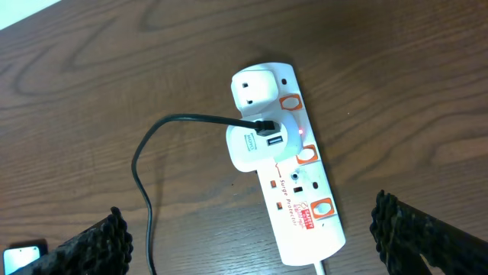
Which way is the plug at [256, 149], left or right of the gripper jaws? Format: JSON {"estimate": "right"}
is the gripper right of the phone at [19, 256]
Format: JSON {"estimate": true}
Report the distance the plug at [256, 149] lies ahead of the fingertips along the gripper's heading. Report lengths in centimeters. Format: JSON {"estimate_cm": 13.2}
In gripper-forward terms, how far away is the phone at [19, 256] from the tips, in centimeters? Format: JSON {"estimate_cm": 17.6}
